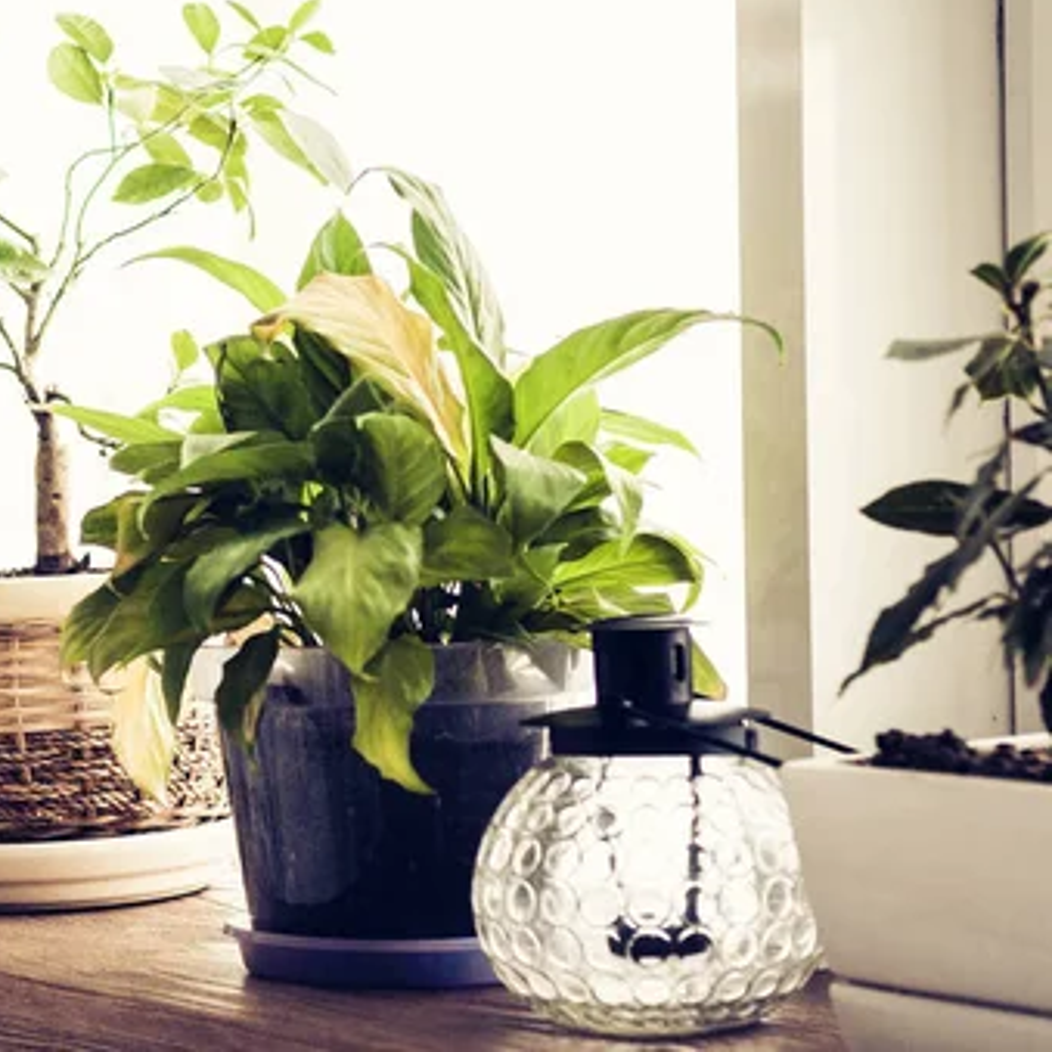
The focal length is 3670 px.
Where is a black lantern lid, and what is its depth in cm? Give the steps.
Position in the image: (650, 699)
Opposite edges: (529, 721), (761, 718)
Span in pixels = sqrt((761 - 529)^2 + (721 - 718)^2) = 232 px
Real span: about 8.5 cm
Distance = focal length * real span / span in pixels = 3670 * 8.5 / 232 = 134.5 cm
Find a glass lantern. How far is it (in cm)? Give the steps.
Position in the image: (647, 858)
Opposite edges: (637, 622), (653, 1034)
Span in pixels = sqrt((653 - 637)^2 + (1034 - 622)^2) = 412 px
Real span: about 15.0 cm
Distance = focal length * real span / span in pixels = 3670 * 15.0 / 412 = 133.6 cm
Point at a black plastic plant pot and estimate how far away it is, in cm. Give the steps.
Position in the image: (373, 820)
Opposite edges: (246, 895), (578, 653)
Span in pixels = sqrt((578 - 246)^2 + (895 - 653)^2) = 411 px
Real span: about 15.9 cm
Distance = focal length * real span / span in pixels = 3670 * 15.9 / 411 = 142.0 cm
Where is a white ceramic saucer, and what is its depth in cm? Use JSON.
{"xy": [44, 870], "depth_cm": 163.2}
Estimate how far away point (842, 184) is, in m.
1.529
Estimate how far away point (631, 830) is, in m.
1.327
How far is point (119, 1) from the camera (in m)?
2.094
